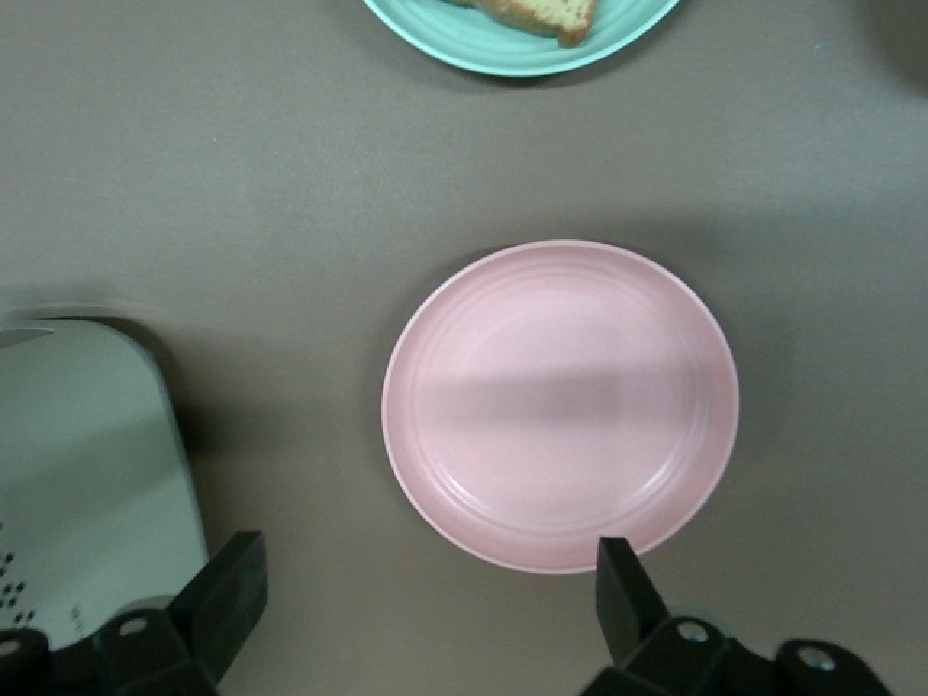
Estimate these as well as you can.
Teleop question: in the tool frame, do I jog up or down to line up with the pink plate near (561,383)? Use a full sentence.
In the gripper frame, the vertical direction toward the pink plate near (561,383) is up.
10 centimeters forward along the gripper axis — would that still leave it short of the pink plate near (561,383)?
yes
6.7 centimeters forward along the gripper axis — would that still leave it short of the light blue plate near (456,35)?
yes
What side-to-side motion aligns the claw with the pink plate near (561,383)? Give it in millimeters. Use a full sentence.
The left-right offset of the pink plate near (561,383) with respect to the end effector is 65 millimeters to the right.
